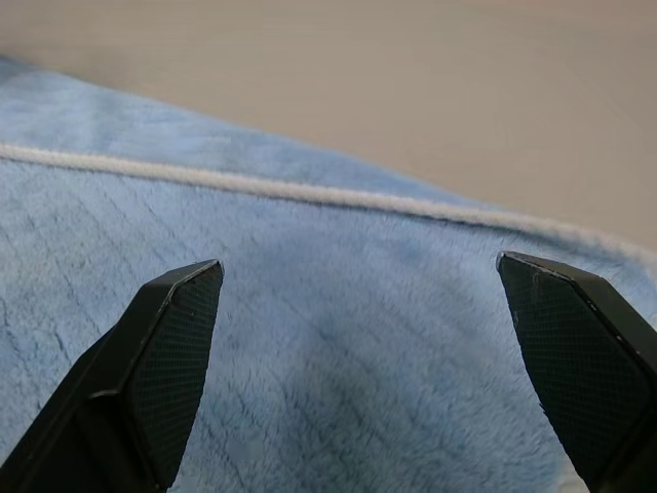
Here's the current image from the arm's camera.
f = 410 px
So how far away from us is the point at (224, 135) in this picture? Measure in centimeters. about 24.0 cm
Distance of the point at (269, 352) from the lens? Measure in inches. about 5.3 in
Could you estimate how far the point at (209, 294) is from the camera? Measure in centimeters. about 9.5 cm
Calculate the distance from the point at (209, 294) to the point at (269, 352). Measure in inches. about 1.9 in
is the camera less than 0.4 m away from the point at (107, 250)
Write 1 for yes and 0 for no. 1
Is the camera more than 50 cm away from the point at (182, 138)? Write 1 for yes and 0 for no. 0
